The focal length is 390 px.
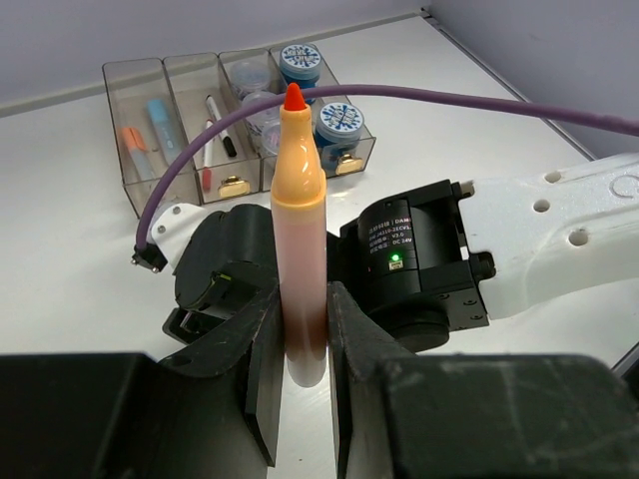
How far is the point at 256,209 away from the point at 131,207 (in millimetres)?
338

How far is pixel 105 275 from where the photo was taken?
43.5 centimetres

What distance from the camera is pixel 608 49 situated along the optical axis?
2.071ft

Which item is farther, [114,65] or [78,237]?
[114,65]

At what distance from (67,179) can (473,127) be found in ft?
2.034

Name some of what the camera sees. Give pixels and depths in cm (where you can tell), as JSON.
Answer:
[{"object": "uncapped orange marker", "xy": [299, 239], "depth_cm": 10.1}, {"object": "bins", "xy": [117, 110], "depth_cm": 53.8}, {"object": "purple cable", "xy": [419, 95]}]

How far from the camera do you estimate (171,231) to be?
11.00 inches

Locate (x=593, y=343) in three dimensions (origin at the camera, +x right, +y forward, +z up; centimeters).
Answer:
(33.9, 48.3, -12.3)

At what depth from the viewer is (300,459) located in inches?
14.44

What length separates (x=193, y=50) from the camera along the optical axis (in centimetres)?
65.9

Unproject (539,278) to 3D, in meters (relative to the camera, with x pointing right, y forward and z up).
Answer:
(0.105, 0.187, -0.016)

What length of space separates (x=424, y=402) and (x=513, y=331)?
0.505m

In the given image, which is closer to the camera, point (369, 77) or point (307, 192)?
point (307, 192)

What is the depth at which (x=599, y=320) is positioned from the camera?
19.74 inches

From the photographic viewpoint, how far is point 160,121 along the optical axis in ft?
1.781

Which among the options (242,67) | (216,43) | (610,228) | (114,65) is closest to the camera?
(610,228)

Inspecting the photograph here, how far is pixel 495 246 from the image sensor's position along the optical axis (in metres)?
0.185

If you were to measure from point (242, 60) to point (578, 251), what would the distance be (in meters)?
0.561
